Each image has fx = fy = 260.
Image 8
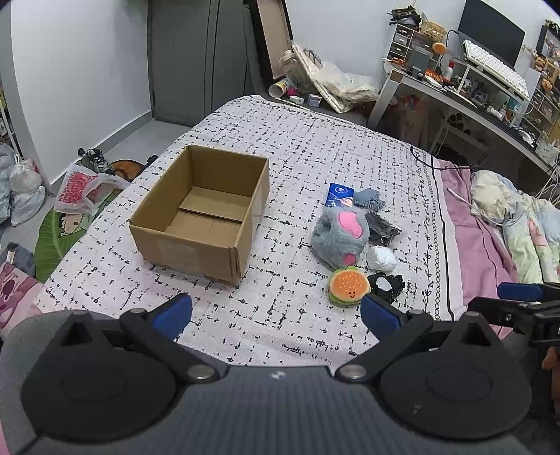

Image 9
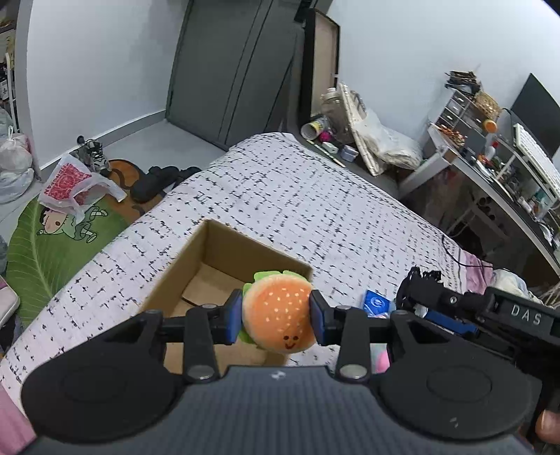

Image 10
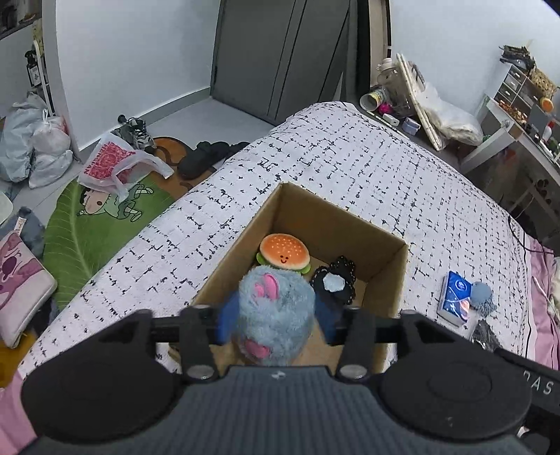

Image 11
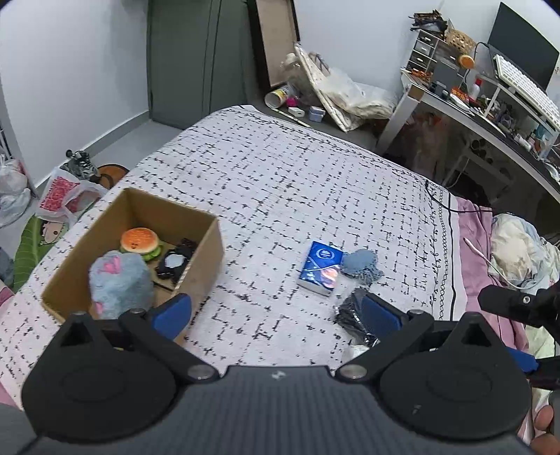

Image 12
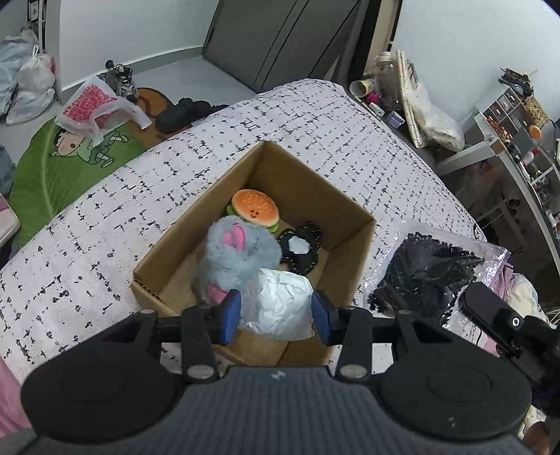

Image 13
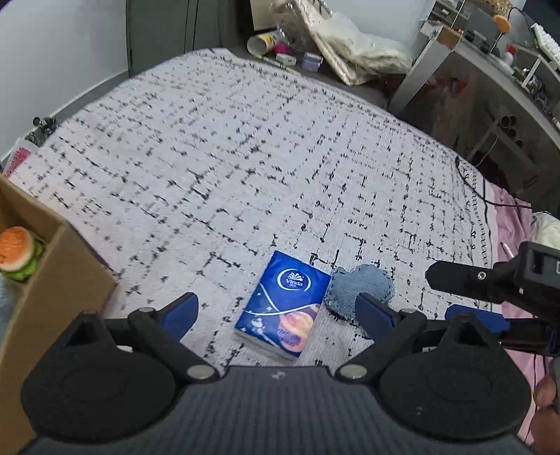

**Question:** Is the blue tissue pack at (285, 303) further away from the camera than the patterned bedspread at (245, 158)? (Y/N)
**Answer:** N

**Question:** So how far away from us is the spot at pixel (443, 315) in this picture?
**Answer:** 21.4cm

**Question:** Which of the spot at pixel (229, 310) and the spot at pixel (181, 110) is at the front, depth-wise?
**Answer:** the spot at pixel (229, 310)

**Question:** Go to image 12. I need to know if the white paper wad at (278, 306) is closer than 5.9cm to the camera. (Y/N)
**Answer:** N

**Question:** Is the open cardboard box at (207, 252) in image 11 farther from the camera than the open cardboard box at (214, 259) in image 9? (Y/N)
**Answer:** N

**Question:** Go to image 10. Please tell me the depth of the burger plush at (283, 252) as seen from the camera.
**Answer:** 28.3cm

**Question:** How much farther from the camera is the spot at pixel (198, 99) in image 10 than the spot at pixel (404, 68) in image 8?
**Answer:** 66.0cm

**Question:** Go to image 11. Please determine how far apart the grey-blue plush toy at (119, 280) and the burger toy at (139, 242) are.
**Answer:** 8.1cm

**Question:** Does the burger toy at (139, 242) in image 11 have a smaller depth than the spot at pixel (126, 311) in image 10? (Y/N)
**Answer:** N

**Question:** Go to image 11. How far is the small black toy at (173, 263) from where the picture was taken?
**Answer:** 32.6cm

